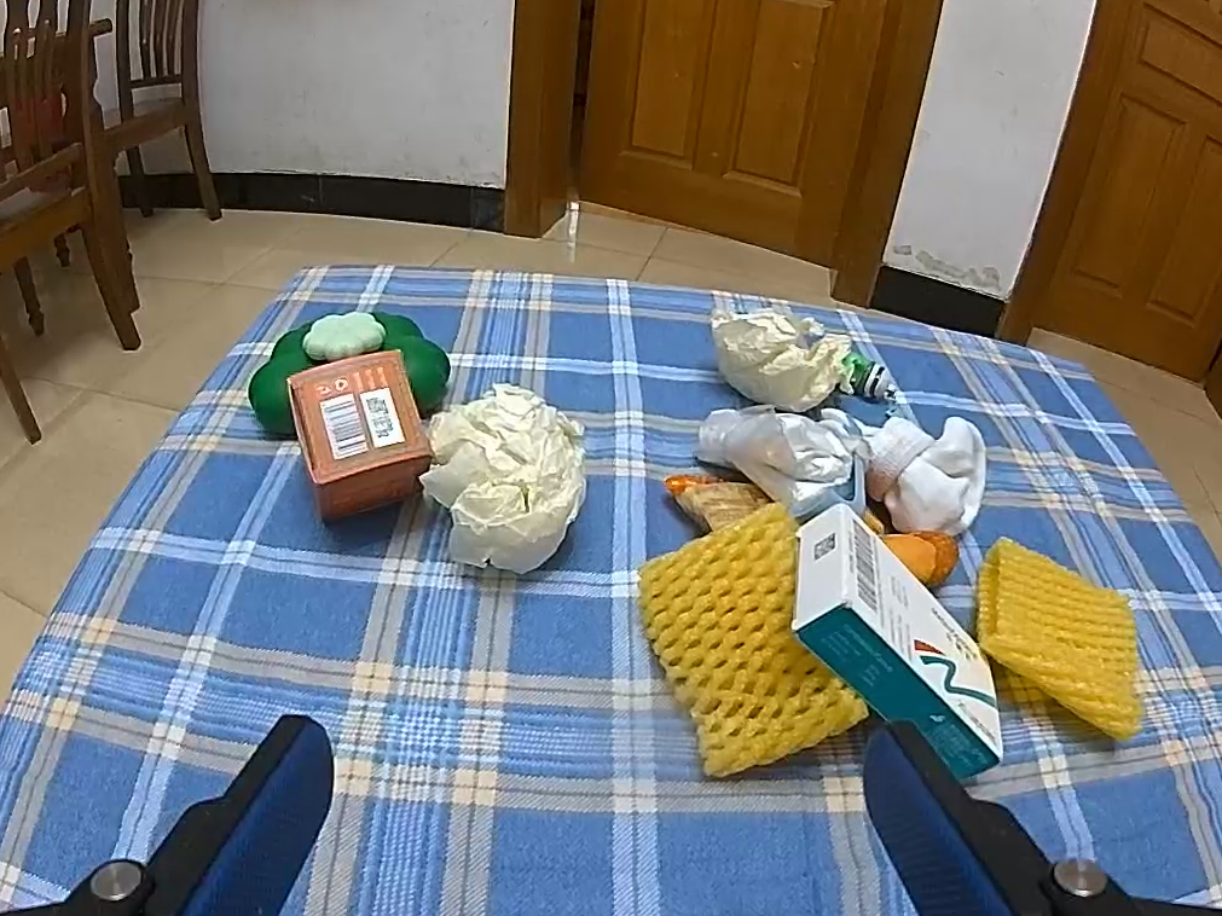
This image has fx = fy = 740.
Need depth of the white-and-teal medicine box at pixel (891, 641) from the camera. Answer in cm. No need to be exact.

19 centimetres

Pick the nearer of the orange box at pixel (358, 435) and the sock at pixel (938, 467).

the orange box

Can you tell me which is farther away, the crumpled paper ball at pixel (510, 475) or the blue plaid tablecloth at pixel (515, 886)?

the crumpled paper ball

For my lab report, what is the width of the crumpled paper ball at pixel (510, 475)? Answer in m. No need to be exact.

0.06 metres

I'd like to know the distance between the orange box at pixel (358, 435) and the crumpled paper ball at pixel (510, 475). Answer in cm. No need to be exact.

6 centimetres

